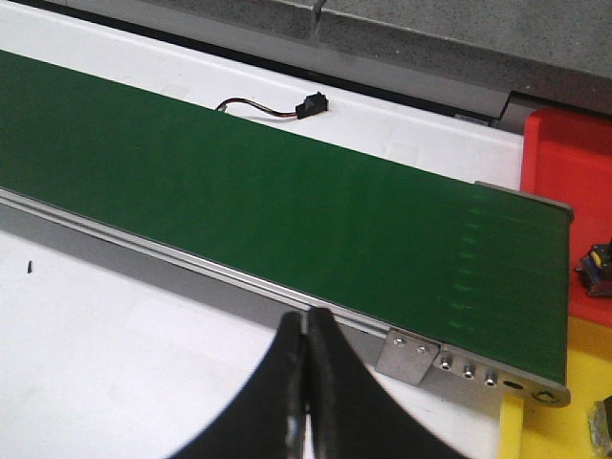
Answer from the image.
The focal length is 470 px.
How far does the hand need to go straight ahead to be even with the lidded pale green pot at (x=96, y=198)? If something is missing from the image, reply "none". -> none
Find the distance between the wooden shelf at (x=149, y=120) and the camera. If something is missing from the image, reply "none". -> none
